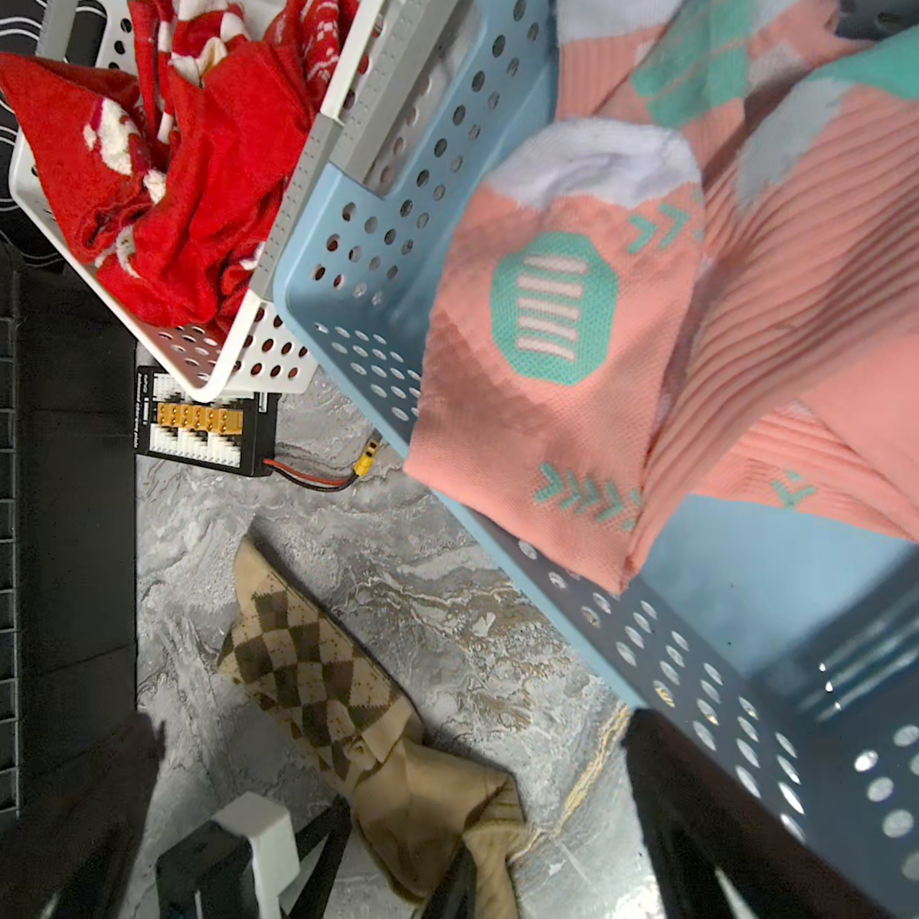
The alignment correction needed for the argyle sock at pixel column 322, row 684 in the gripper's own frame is 49 mm to the left and 174 mm down.
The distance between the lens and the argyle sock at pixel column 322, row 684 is 318 mm.
